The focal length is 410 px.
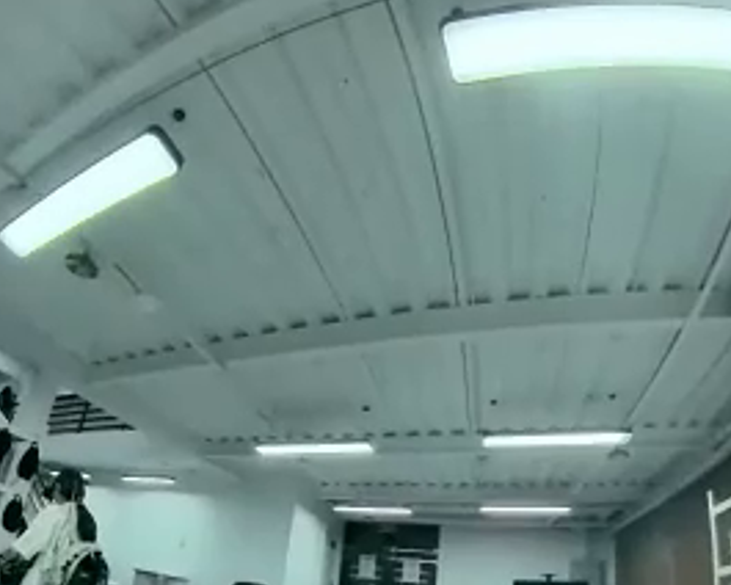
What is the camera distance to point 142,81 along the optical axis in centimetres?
146.0

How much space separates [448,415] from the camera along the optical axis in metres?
3.976

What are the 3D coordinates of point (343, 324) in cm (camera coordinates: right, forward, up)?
(-14.5, 289.5, -20.9)

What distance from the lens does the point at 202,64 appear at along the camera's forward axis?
1.607 meters

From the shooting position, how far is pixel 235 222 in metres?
2.254

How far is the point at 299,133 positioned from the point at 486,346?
194.9 cm

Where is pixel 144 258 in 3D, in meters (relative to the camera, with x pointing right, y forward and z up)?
(-1.329, 2.429, 0.280)

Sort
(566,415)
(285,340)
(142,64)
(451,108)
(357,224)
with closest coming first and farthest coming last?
1. (142,64)
2. (451,108)
3. (357,224)
4. (285,340)
5. (566,415)

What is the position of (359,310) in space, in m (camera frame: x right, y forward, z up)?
(-0.033, 2.835, -0.114)

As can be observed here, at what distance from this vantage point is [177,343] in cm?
318.6

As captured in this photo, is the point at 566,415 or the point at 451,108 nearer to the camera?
the point at 451,108

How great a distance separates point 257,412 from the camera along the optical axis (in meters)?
4.136

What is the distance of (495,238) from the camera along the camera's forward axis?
234.6cm

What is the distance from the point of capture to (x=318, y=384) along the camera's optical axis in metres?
3.617

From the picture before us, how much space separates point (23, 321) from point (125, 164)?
97.99 inches

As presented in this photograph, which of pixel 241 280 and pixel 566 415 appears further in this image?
pixel 566 415

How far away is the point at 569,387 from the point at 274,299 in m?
2.490

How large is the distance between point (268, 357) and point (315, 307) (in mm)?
526

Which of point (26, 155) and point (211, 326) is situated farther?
point (211, 326)

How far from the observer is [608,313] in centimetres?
249.1

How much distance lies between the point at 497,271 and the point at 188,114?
1.785 metres

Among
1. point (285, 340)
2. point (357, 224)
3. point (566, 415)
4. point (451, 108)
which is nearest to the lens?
point (451, 108)

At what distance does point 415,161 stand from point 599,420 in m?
3.195
